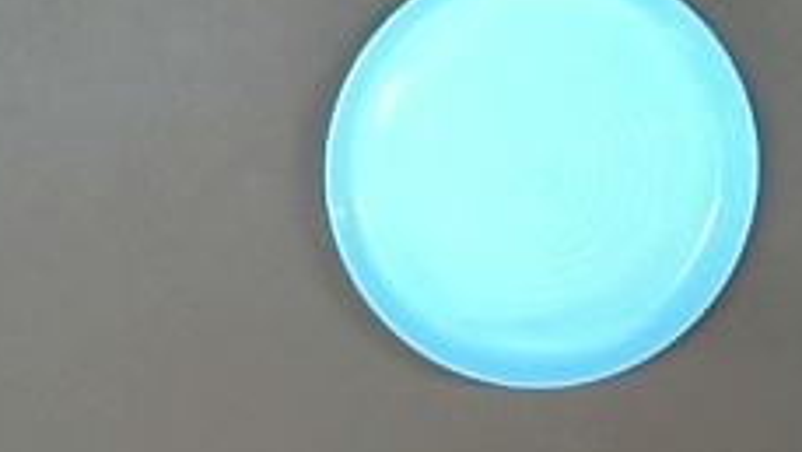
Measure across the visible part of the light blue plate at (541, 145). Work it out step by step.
Real size ≈ 18.6 cm
Edge pixels: (327, 171), (758, 171)
Size in pixels = 758 − 327 = 431 px
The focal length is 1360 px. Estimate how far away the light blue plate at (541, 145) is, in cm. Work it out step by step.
Depth = focal length × real size ÷ size in pixels = 1360 × 18.6 ÷ 431 = 58.7 cm
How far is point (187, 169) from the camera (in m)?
0.609
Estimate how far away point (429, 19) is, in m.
0.581
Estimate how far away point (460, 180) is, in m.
0.597
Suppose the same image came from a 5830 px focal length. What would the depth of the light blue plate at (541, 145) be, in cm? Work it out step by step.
Depth = focal length × real size ÷ size in pixels = 5830 × 18.6 ÷ 431 = 251.6 cm
